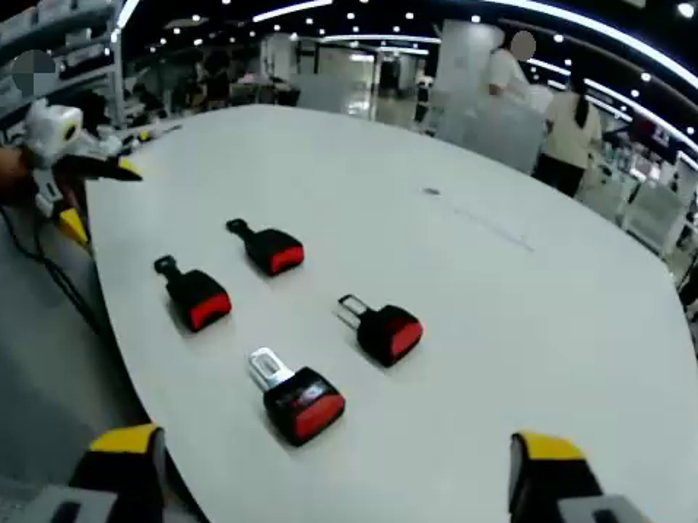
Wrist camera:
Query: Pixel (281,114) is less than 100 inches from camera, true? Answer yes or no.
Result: yes
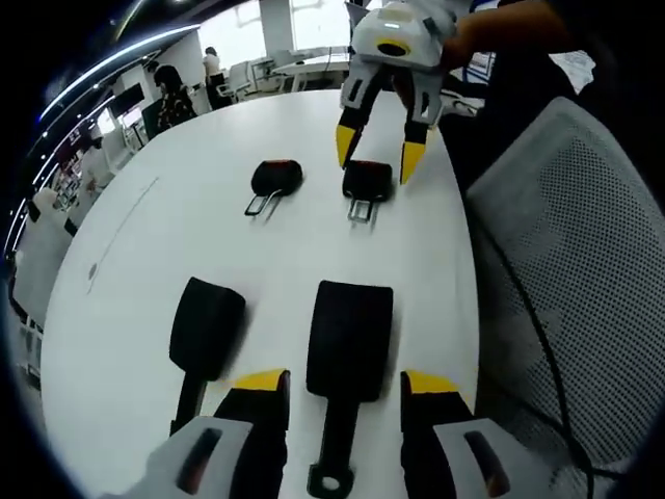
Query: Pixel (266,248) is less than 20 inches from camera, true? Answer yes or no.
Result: yes
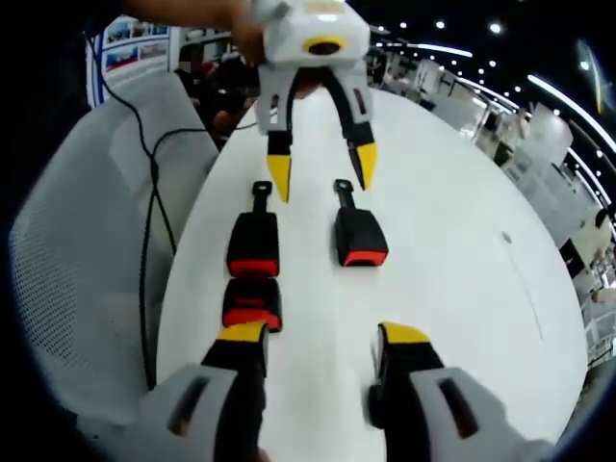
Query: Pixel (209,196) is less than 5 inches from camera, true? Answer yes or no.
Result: no
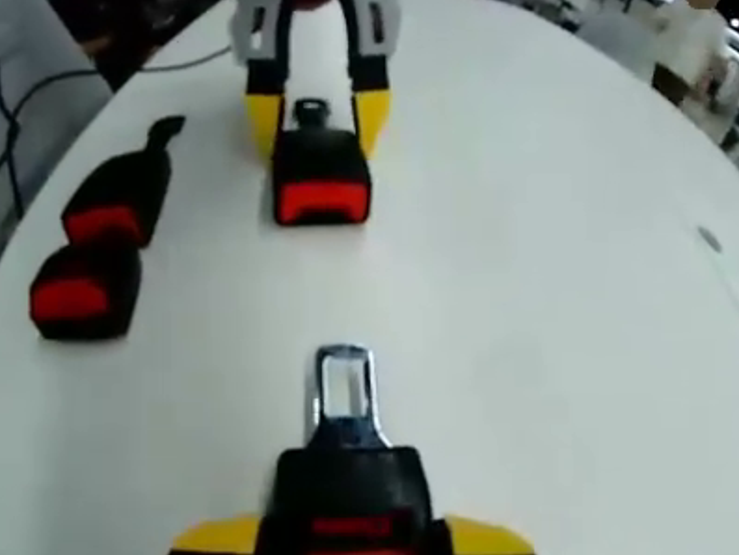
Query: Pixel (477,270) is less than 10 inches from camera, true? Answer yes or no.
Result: yes
